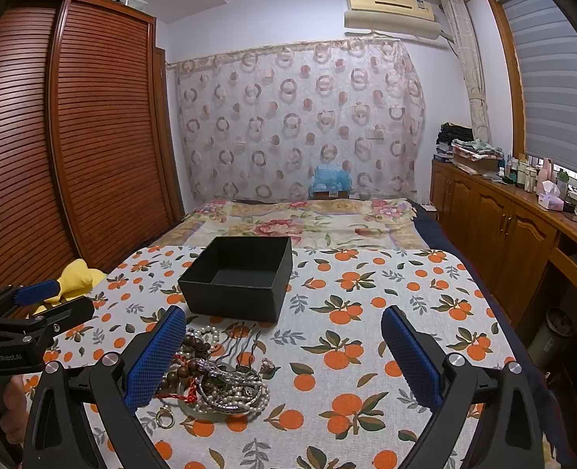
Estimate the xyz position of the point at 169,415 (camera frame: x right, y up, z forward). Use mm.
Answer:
(-116, -176, 163)

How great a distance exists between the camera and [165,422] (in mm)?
156

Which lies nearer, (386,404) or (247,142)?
(386,404)

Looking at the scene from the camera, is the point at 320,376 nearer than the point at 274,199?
Yes

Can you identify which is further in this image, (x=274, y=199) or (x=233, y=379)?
(x=274, y=199)

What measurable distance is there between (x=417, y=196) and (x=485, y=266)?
1.081m

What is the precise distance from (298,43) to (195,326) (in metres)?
2.270

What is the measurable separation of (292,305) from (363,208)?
118.4cm

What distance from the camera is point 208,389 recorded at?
0.628ft

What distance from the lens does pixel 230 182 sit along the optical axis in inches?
88.94

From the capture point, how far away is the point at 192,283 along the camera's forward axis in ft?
0.903

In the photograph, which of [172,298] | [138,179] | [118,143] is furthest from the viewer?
[138,179]

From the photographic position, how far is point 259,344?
254mm

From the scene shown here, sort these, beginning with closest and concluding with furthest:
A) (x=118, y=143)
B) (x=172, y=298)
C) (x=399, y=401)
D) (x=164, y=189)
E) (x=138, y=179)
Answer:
(x=399, y=401)
(x=172, y=298)
(x=118, y=143)
(x=138, y=179)
(x=164, y=189)

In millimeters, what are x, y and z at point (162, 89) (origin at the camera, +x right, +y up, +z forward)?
(-1190, 1398, 1756)

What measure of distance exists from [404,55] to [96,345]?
2543mm

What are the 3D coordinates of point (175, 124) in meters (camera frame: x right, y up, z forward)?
(-1.113, 1.102, 2.034)

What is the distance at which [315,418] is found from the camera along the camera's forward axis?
16.6 centimetres

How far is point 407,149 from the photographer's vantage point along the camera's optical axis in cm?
186.7

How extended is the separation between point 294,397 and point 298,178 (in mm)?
2102

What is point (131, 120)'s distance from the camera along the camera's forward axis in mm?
959

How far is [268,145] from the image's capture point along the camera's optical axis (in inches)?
81.80

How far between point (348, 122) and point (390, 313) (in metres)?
2.136
